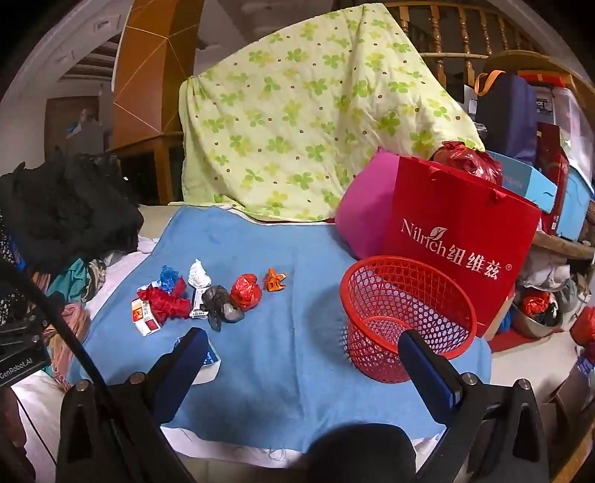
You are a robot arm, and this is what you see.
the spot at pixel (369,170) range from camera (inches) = 28.6
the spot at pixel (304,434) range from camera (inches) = 10.5
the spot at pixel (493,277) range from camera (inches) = 13.3
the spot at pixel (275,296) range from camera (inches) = 20.4
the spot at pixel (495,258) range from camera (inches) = 12.7
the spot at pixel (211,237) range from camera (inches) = 30.9
